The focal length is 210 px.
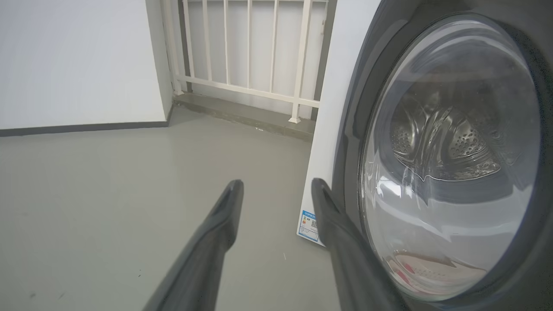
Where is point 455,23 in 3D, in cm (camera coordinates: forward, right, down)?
(35.9, 31.9, -22.2)

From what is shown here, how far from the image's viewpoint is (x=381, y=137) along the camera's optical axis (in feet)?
1.677

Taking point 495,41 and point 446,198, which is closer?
point 495,41

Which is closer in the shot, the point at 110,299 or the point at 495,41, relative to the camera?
the point at 495,41

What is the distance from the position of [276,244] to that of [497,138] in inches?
24.35

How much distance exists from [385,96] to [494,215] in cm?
34.1

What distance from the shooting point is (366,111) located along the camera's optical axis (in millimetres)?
472

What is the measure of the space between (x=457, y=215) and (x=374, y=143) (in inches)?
9.88

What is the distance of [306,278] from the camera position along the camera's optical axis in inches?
23.25

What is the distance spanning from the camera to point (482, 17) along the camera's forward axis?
0.330 m

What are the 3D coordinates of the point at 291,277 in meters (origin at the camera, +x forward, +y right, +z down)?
(0.589, 0.047, 0.359)

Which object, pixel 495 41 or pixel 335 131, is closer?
pixel 495 41

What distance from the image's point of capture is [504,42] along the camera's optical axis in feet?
1.096

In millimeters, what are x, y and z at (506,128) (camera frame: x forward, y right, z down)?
(396, 458, -41)

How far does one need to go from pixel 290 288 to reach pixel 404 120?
1.692 feet

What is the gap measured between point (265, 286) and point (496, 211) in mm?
562

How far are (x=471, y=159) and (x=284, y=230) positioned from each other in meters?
0.555

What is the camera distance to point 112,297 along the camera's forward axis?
1.566 ft

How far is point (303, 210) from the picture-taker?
0.662 metres

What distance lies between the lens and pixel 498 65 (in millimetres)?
362

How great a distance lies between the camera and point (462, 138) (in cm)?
44.8
